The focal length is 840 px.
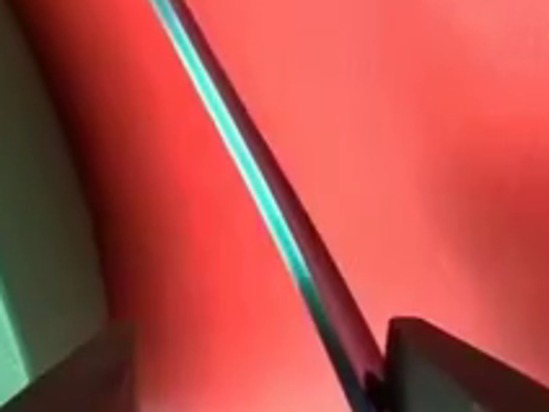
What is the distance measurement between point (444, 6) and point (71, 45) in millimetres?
102

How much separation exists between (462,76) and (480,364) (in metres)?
0.035

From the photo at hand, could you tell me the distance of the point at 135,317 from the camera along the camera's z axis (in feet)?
0.707

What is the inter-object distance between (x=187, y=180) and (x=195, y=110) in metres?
0.018

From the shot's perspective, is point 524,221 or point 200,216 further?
point 200,216

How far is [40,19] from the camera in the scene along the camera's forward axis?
188mm

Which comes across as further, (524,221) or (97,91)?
(97,91)

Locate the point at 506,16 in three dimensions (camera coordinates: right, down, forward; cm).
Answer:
(2.5, -2.1, 9.7)

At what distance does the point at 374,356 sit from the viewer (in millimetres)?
114

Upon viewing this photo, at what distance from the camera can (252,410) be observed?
0.606 ft

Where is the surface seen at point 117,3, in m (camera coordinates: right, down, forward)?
(-0.030, -0.039, 0.160)

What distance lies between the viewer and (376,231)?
5.09 inches

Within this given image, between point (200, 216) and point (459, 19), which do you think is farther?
point (200, 216)

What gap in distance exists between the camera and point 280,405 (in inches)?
6.86

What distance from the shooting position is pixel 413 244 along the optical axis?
0.408ft

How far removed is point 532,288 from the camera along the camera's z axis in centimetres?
11.1

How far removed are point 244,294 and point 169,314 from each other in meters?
0.038
